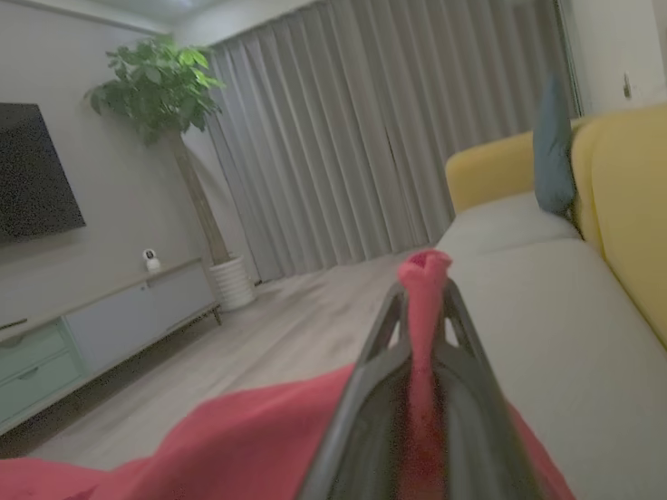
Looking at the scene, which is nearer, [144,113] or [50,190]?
[50,190]

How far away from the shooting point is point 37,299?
8.607 ft

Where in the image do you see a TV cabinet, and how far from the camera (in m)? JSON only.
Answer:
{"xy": [64, 330], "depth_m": 2.310}

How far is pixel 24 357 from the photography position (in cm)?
213.9

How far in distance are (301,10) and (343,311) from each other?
252.9cm

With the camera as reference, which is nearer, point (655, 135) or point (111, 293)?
point (655, 135)

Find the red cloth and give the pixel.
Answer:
[201,474]

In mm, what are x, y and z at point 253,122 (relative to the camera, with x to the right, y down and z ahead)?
(-672, -1099, 4068)

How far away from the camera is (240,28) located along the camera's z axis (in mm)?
3846

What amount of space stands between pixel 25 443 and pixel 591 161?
101.60 inches

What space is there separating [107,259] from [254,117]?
1.727 metres

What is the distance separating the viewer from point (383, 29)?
3458mm

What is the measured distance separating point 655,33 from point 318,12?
288.4cm

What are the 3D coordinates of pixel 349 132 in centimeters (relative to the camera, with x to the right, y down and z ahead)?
(13.8, -96.9, 374.4)

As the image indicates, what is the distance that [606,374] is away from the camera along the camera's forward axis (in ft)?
1.817

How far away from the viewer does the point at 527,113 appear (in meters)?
3.170

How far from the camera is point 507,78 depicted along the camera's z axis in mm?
3180

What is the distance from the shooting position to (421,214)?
12.042ft

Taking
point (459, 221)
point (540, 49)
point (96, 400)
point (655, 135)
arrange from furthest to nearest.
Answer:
point (540, 49) → point (96, 400) → point (459, 221) → point (655, 135)
